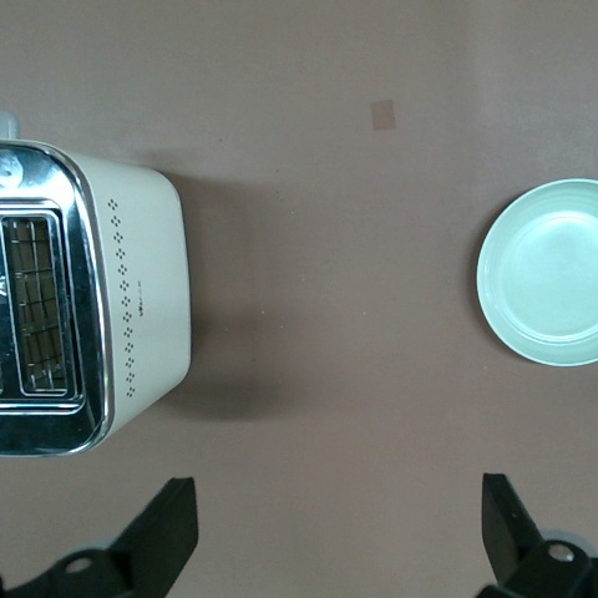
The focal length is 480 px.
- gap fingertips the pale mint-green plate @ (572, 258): 43.8 centimetres.
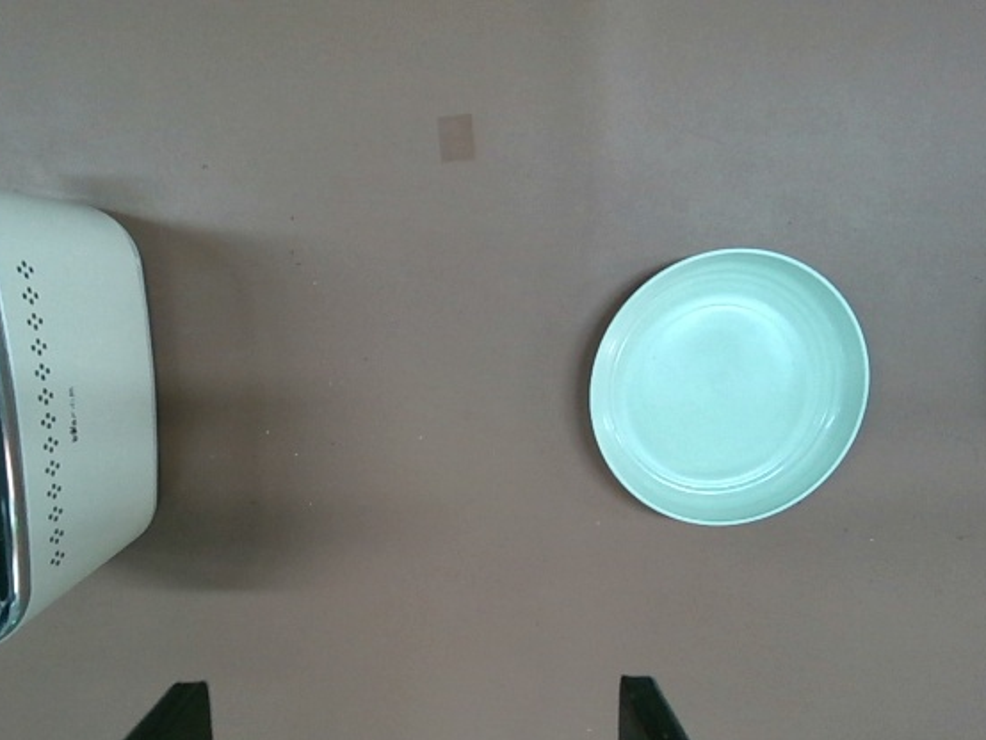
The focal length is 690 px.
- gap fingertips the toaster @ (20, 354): 29.7 centimetres.
